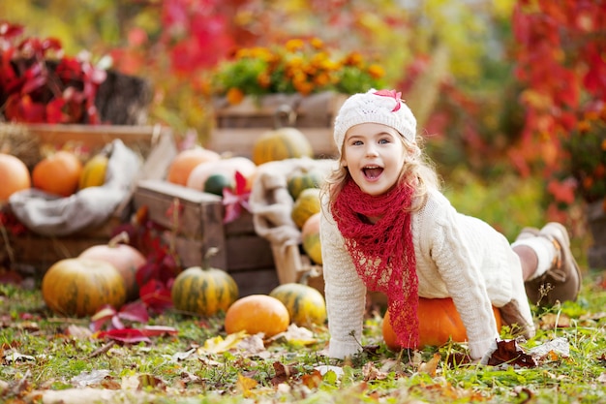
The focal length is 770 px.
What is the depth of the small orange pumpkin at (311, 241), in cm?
412.5
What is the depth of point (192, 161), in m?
5.211
